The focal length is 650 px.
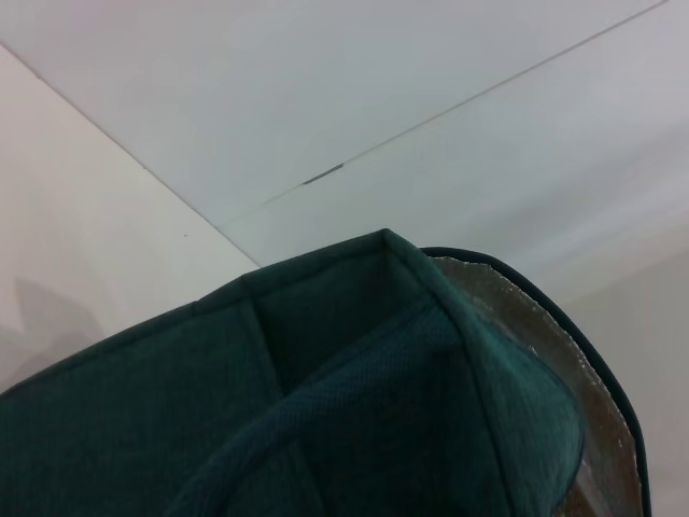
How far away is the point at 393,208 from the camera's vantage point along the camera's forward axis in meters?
0.761

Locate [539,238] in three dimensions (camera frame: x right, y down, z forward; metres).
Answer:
(0.319, -0.036, 1.039)

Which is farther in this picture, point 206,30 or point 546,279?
point 546,279

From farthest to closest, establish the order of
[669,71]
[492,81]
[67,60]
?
[669,71], [492,81], [67,60]

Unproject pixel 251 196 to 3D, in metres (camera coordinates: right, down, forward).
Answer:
(-0.083, -0.063, 0.632)

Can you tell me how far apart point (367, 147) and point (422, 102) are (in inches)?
2.64

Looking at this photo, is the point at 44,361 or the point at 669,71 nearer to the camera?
the point at 44,361

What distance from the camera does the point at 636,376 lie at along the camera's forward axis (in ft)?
4.992

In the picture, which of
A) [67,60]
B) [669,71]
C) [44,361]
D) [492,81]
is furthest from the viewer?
[669,71]

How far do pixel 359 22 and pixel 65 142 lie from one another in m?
0.218

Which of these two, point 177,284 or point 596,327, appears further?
point 596,327

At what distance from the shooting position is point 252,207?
651 mm

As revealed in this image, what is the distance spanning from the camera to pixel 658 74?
695mm

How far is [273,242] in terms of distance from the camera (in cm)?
73.3

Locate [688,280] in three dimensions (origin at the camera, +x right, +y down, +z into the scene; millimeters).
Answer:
(803, 44, 1518)

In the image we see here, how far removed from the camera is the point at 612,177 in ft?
2.994

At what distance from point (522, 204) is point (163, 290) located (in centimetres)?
56.4

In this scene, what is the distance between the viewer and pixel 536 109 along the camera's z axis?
67.3 centimetres

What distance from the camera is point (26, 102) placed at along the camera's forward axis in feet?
1.296

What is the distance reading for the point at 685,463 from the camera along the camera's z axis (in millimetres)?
1477

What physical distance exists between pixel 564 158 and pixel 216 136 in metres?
0.461

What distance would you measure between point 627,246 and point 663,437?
521 mm

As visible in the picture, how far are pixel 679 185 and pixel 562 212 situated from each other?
22.8 cm
